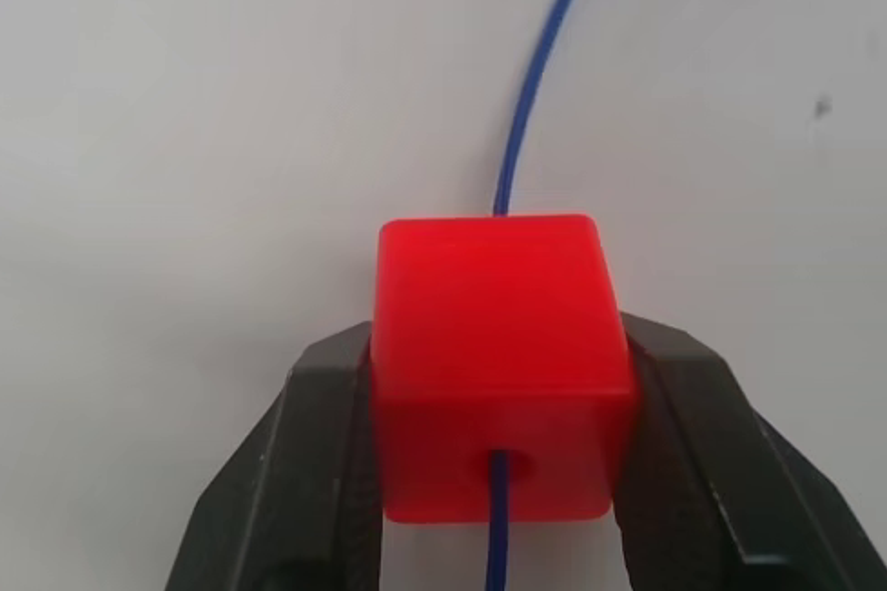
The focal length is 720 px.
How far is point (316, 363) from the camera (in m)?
0.080
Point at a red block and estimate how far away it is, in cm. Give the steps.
Pixel: (496, 347)
Opposite edges: (373, 371), (630, 366)
Apparent span = sqrt((630 - 373)^2 + (371 - 366)^2) = 257 px
Real span ≈ 2.8 cm
Distance = focal length * real span / apparent span = 720 * 2.8 / 257 = 7.8 cm
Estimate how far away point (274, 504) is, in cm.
6.2
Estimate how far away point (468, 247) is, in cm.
9.1
